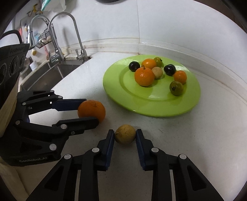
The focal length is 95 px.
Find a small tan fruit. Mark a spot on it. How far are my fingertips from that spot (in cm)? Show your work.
Where the fingertips would meet: at (125, 132), depth ≈ 12.9 cm
Small tan fruit: at (125, 134), depth ≈ 10.5 cm
Ahead = object depth − fingertip depth = 10.5 − 12.9 = -2.4 cm
Right of the fingertips ≈ 0.0 cm
Down from the fingertips ≈ -0.5 cm
Straight-line distance = √(ahead² + right² + down²) = √((-2.4)² + 0.0² + (-0.5)²) = 2.5 cm
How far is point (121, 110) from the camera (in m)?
0.16
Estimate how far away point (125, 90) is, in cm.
18.0
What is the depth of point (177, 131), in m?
0.13
